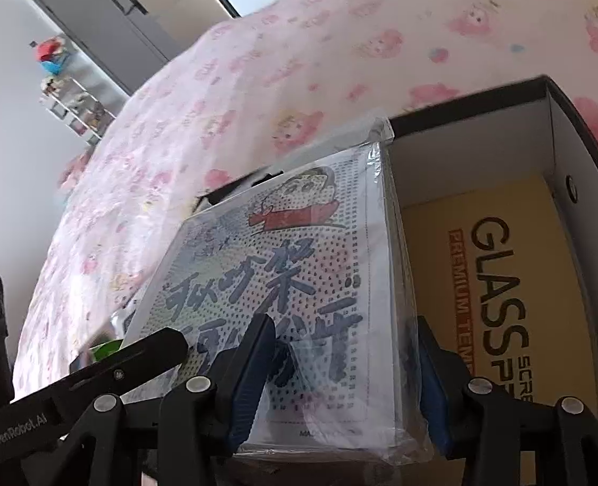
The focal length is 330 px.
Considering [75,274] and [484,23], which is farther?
[75,274]

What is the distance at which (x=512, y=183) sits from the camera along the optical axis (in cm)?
20.6

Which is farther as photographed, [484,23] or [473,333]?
[484,23]

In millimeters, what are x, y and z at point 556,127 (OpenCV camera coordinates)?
(162, -75, 153)

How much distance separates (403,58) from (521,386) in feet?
1.33

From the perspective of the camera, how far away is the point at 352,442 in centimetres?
8.6

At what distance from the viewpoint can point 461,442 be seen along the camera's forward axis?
0.06 metres

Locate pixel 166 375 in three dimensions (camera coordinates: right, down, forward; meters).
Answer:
(-0.069, 0.067, 0.149)

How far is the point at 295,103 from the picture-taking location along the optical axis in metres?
0.47

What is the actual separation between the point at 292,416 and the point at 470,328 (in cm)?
13.2

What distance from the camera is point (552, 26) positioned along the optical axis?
202 millimetres

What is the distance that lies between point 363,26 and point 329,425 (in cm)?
60.6

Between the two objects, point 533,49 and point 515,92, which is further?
point 533,49

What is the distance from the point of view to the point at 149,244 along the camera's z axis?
0.51m

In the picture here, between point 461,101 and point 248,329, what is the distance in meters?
0.17

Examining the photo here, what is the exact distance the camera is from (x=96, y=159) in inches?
43.75

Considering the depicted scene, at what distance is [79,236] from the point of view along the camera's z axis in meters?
0.76

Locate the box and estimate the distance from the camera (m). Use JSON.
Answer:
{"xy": [587, 170], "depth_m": 0.123}
